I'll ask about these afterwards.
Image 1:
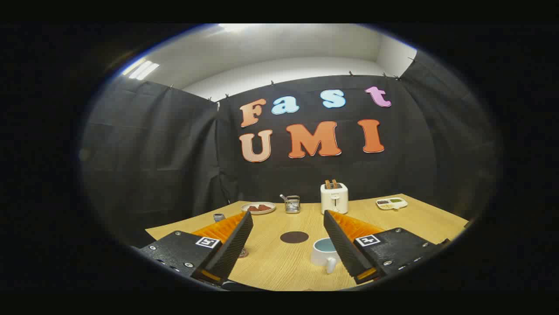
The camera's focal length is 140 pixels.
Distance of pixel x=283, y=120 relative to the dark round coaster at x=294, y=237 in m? 0.891
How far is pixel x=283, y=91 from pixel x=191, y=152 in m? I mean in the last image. 0.973
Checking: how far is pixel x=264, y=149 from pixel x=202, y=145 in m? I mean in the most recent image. 0.599
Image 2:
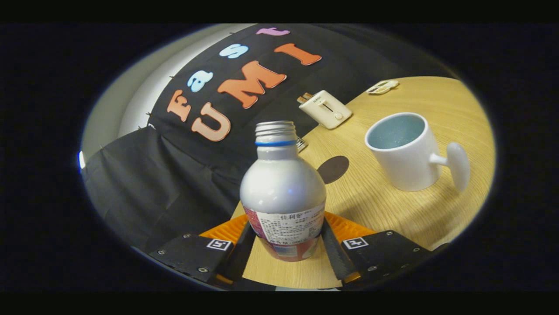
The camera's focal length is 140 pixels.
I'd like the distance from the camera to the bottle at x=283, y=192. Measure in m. 0.083
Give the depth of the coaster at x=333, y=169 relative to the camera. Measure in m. 0.332
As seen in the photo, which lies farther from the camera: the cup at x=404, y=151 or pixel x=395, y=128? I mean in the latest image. pixel x=395, y=128
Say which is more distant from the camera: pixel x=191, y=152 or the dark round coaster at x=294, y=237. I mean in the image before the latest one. pixel x=191, y=152
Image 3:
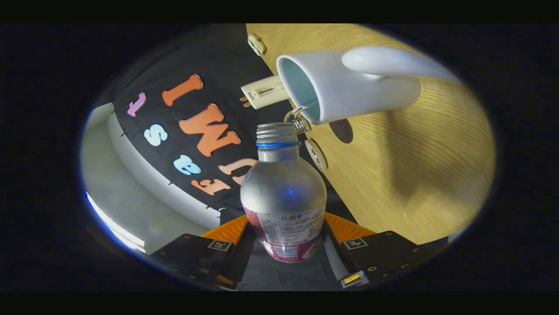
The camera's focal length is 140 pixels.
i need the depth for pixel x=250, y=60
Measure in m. 0.563
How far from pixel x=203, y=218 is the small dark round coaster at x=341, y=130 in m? 1.796
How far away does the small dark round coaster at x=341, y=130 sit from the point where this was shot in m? 0.315
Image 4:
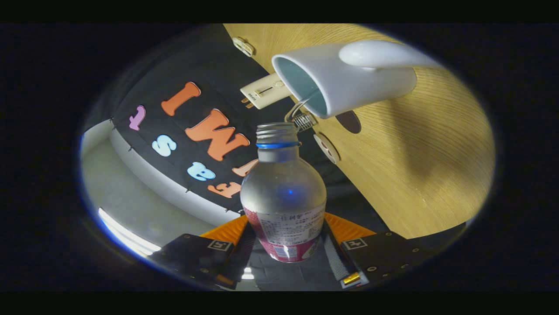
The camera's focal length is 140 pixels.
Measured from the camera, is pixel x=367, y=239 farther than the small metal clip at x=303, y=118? no
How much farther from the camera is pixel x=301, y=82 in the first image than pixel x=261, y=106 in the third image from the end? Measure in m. 0.186
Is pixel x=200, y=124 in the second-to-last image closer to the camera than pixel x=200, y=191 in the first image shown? yes
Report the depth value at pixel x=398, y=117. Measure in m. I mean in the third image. 0.119
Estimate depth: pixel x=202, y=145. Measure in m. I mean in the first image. 1.155
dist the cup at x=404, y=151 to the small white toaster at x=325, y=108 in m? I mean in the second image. 0.419
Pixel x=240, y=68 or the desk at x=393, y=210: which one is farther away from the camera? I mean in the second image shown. pixel x=240, y=68
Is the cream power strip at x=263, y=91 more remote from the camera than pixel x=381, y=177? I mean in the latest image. yes
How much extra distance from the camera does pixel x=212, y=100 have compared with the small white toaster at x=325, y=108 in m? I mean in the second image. 0.331
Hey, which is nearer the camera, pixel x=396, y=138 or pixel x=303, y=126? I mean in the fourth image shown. pixel x=396, y=138
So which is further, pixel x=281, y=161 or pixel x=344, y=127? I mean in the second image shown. pixel x=344, y=127
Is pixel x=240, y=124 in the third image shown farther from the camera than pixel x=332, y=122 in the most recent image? yes
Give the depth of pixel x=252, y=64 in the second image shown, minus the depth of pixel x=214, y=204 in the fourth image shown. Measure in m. -0.618
